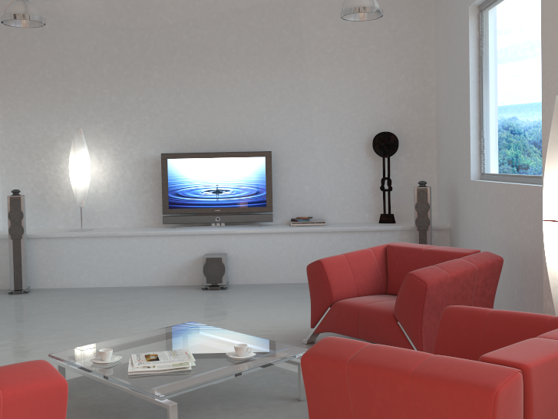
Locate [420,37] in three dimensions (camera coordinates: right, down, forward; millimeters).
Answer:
(1773, -2164, 8480)

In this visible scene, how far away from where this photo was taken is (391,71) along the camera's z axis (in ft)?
27.9

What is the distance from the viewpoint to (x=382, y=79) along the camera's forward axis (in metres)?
8.51

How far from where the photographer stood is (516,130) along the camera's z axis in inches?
240

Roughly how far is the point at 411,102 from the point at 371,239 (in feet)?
6.13

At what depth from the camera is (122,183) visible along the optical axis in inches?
338

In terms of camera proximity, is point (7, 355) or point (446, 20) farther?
point (446, 20)

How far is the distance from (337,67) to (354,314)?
4.43 metres

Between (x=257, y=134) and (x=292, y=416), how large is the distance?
517 cm

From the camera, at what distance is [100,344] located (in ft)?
14.3

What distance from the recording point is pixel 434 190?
861 cm

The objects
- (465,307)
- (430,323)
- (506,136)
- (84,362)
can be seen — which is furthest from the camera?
(506,136)

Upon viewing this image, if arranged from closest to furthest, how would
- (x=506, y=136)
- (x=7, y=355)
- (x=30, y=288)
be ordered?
1. (x=7, y=355)
2. (x=506, y=136)
3. (x=30, y=288)

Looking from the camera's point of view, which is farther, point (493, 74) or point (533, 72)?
point (493, 74)

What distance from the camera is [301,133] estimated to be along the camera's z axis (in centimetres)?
855

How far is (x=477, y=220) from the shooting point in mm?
6907

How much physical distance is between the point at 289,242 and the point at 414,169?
1906 mm

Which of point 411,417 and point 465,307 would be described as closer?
point 411,417

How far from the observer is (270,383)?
4400mm

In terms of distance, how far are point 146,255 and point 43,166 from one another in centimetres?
185

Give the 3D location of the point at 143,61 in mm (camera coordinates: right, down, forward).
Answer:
(-1696, -1856, 8479)

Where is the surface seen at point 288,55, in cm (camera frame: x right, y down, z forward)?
(12, -193, 848)

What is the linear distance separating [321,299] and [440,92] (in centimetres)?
410
